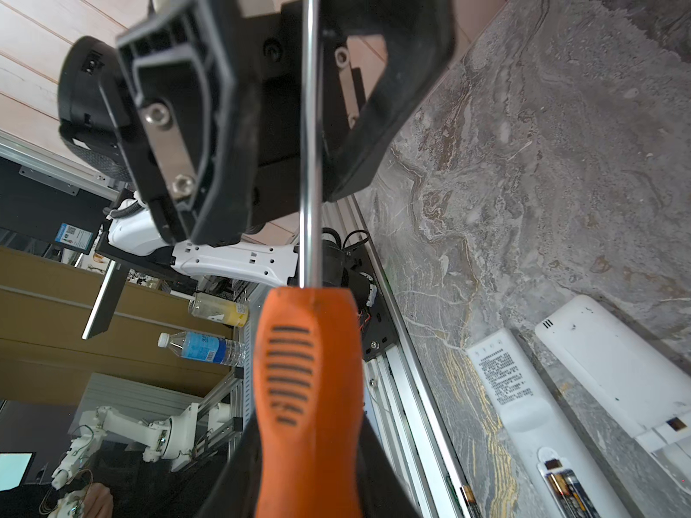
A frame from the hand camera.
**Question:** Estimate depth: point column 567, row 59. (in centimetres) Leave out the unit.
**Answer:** 38.7

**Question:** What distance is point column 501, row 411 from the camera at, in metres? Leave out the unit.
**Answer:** 0.309

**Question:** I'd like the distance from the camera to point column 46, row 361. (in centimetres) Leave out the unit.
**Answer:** 172.0

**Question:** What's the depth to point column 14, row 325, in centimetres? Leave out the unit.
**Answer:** 166.4

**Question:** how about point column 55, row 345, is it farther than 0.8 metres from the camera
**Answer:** yes

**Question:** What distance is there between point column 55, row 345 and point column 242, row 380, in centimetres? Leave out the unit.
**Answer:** 204.1

